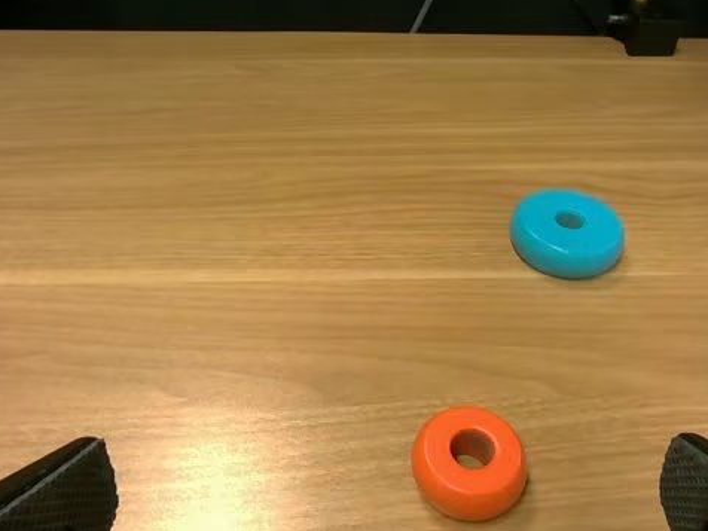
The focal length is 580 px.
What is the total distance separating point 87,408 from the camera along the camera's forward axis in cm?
25.2

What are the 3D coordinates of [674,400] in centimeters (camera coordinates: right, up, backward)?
(14.2, -6.0, -25.0)

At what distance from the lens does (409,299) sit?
300 mm

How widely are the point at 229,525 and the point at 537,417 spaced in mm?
132

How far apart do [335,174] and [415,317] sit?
13.7 centimetres

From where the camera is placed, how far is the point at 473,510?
7.94 inches

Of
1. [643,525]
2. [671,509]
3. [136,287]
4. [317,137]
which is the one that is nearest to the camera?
[671,509]

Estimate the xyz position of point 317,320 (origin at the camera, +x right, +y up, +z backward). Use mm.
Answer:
(-18, -27, -289)

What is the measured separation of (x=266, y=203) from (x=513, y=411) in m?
0.197

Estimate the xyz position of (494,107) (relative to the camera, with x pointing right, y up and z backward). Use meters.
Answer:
(0.111, 0.125, -0.457)

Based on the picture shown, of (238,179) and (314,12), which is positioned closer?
(238,179)

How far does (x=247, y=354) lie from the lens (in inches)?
10.77

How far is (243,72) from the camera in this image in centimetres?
50.6

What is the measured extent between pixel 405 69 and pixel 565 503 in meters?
0.399

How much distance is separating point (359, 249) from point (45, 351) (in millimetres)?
164

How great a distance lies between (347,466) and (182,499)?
2.50 inches

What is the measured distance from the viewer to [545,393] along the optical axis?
254 mm

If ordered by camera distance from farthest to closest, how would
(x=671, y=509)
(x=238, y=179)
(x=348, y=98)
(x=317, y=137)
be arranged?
1. (x=348, y=98)
2. (x=317, y=137)
3. (x=238, y=179)
4. (x=671, y=509)

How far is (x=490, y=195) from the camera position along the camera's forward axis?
36.9 centimetres

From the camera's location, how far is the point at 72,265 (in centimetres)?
32.1

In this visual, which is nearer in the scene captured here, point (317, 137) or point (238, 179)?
point (238, 179)

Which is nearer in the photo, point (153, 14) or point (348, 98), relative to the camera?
point (348, 98)

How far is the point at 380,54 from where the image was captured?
1.755ft
